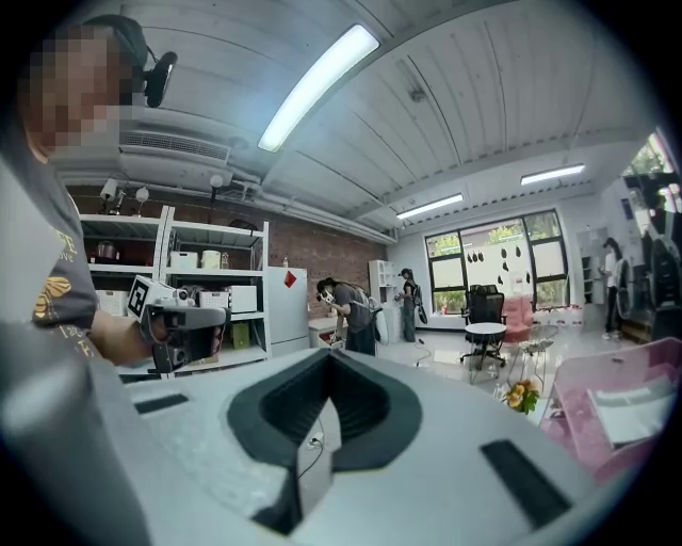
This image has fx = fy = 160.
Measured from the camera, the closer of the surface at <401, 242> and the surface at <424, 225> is the surface at <424, 225>.
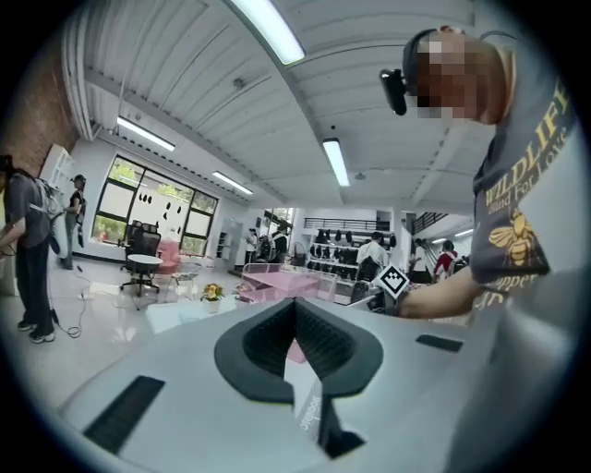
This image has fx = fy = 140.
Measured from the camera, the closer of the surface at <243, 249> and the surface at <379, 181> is the surface at <379, 181>.
